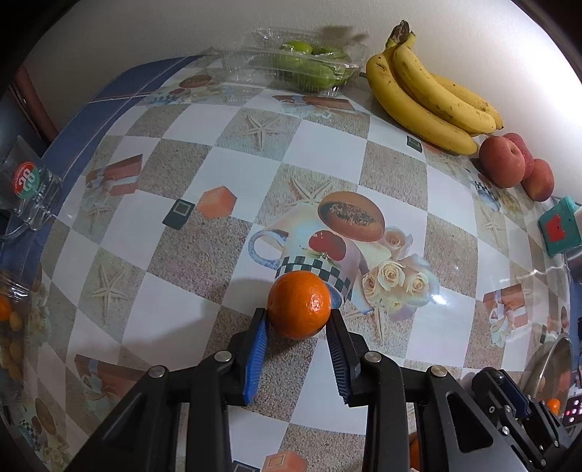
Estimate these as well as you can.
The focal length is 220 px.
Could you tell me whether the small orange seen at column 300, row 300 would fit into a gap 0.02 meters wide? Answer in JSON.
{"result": false}
